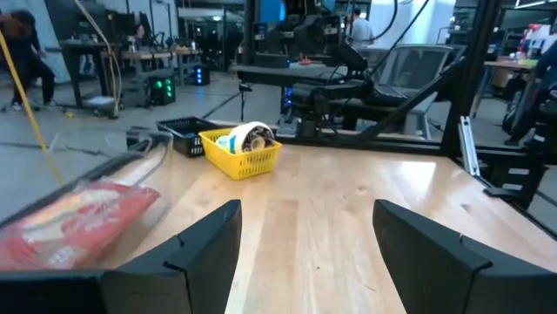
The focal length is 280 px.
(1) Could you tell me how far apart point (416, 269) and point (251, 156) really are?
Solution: They're about 0.454 metres apart.
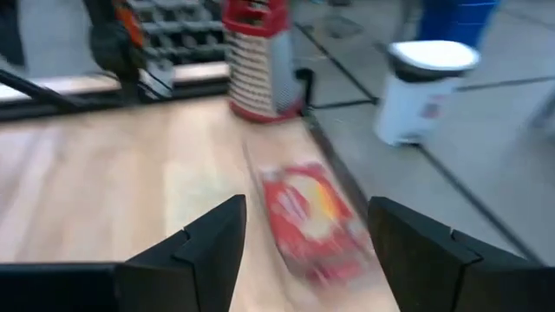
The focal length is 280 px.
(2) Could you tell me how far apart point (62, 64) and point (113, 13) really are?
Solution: They're about 2.207 metres apart.
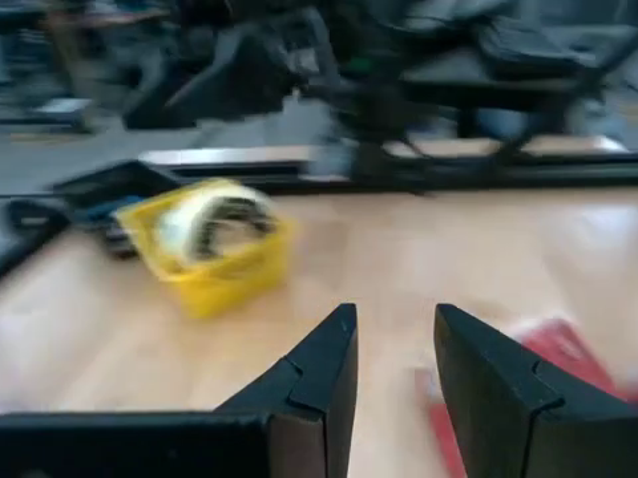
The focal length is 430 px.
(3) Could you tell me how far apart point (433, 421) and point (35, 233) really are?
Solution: They're about 0.482 metres apart.
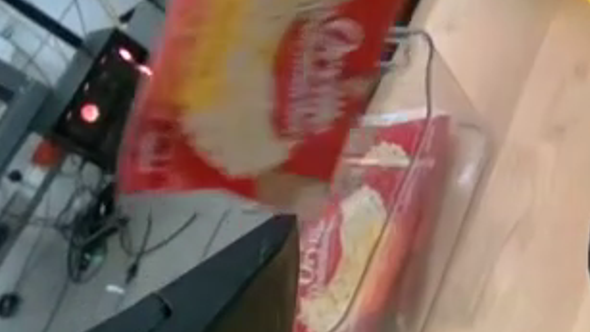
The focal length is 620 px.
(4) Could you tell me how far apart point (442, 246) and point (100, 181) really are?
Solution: They're about 2.508 metres apart.
